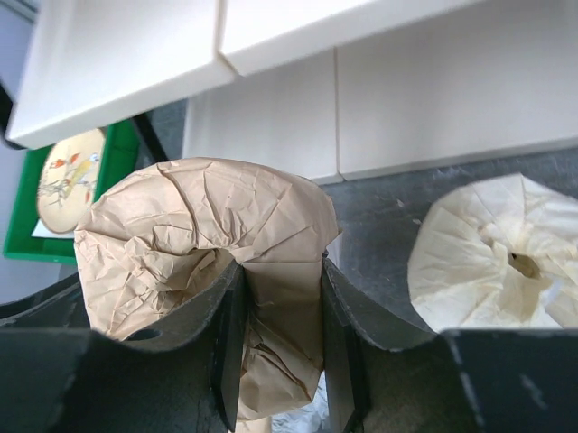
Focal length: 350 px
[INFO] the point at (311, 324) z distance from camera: 5 inches
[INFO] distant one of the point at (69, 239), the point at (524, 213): the point at (69, 239)
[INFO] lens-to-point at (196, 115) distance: 20 inches
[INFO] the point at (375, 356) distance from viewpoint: 2 inches
